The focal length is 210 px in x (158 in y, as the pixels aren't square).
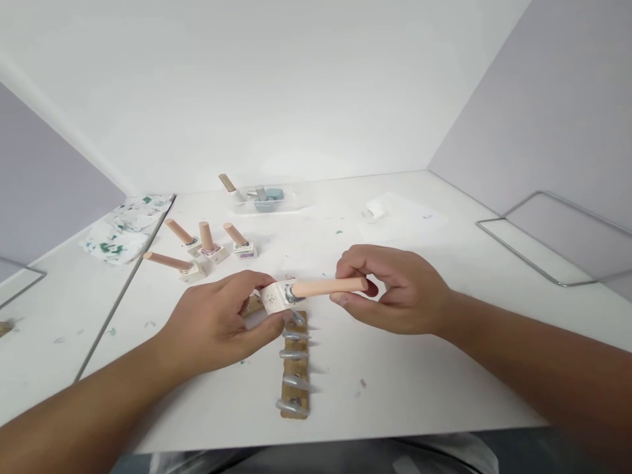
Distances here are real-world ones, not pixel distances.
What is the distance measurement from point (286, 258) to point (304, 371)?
17.4 cm

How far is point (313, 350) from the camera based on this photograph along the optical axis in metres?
0.226

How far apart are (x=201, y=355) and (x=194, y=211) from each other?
35.1cm

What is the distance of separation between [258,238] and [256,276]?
0.181 m

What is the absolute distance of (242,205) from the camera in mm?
411

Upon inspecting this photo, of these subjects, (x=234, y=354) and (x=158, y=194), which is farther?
(x=158, y=194)

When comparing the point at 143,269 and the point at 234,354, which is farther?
the point at 143,269

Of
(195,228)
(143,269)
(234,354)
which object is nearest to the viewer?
(234,354)

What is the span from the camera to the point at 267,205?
1.243 feet

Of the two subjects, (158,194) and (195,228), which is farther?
(158,194)

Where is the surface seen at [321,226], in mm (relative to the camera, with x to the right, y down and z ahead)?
(8, -25, 370)

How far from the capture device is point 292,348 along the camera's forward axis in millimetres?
219

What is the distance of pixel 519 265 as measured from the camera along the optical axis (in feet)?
1.056

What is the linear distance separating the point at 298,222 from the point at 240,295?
0.795 feet

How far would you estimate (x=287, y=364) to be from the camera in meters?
0.208

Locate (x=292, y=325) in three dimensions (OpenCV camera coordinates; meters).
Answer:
(-0.027, 0.133, 0.236)

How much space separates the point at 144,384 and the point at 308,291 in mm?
150

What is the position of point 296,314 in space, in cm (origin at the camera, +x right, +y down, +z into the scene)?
(-2.2, 11.1, 22.5)

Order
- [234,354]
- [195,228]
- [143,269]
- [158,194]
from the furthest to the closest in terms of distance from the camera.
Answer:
[158,194] → [195,228] → [143,269] → [234,354]

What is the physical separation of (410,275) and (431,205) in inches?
12.73

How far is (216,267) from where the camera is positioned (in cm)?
29.6

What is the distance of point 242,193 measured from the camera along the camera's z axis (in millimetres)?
425

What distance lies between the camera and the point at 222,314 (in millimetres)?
144
